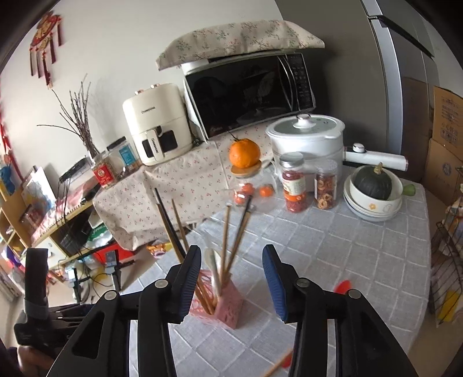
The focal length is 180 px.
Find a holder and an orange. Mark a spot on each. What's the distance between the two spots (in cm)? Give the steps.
Holder: at (225, 314), depth ~ 23.2 cm
Orange: at (245, 152), depth ~ 41.0 cm
Difference in the image plane ~ 29.2 cm
Depth difference = 41.0 - 23.2 = 17.8 cm
Total distance = sqrt(difference in the image plane**2 + depth difference**2) = sqrt(29.2**2 + 17.8**2) = 34.2 cm
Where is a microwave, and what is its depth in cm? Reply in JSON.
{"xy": [230, 93], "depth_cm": 51.1}
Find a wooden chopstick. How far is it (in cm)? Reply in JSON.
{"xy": [222, 280], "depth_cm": 22.8}
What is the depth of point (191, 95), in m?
0.48
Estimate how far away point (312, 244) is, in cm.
35.9
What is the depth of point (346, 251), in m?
0.31
